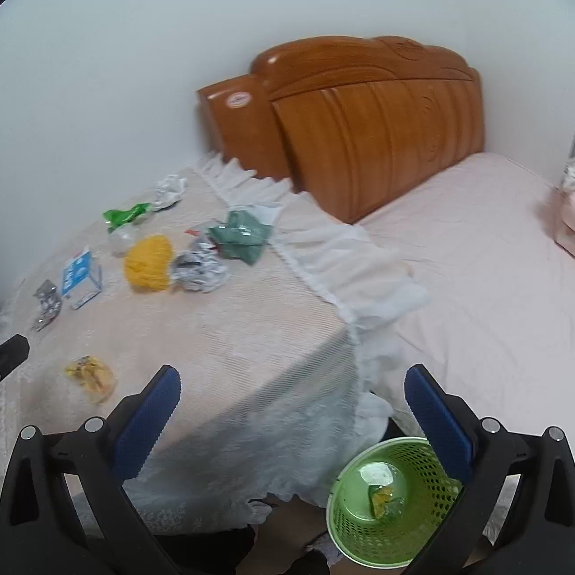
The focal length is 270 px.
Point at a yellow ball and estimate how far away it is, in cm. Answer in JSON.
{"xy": [149, 263], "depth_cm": 31.4}
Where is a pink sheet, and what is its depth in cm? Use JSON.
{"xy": [513, 287], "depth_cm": 59.6}
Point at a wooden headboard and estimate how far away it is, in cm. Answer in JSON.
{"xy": [359, 119], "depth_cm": 63.5}
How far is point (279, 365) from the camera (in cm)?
24.5
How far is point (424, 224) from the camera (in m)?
0.792
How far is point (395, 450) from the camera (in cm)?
49.2
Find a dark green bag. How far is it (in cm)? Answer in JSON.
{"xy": [239, 239], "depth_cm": 33.1}
